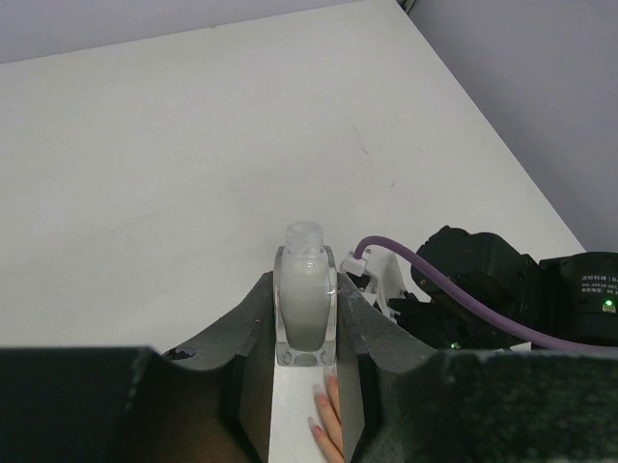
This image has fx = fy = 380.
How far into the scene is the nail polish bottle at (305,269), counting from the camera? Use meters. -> Its depth is about 0.111 meters.
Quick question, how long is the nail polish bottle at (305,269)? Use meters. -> My estimate is 0.047 meters.
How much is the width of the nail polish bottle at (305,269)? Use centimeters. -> 1.9 centimeters
